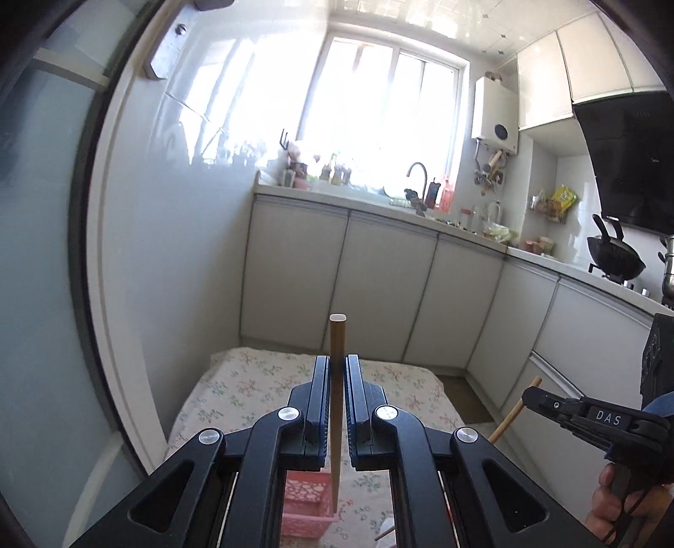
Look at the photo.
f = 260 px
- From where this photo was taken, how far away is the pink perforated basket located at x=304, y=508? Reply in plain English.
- The photo places the pink perforated basket located at x=304, y=508 at a depth of 28.9 cm.
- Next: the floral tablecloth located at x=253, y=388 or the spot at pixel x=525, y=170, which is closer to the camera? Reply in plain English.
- Out of the floral tablecloth located at x=253, y=388 and the spot at pixel x=525, y=170, closest to the camera is the floral tablecloth located at x=253, y=388.
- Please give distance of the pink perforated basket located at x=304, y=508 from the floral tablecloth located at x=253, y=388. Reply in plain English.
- The floral tablecloth located at x=253, y=388 lies at a distance from the pink perforated basket located at x=304, y=508 of about 30.8 cm.
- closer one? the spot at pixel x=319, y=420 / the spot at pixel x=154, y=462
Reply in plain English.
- From the camera's viewpoint, the closer of the spot at pixel x=319, y=420 and the spot at pixel x=154, y=462 is the spot at pixel x=319, y=420.
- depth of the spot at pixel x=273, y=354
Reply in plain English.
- Measured from the camera, the spot at pixel x=273, y=354 is 68.0 cm away.
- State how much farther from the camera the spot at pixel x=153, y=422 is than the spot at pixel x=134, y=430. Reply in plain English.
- From the camera, the spot at pixel x=153, y=422 is more distant than the spot at pixel x=134, y=430 by 5.5 cm.
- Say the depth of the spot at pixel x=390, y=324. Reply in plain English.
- The range from the camera to the spot at pixel x=390, y=324 is 119.2 cm.
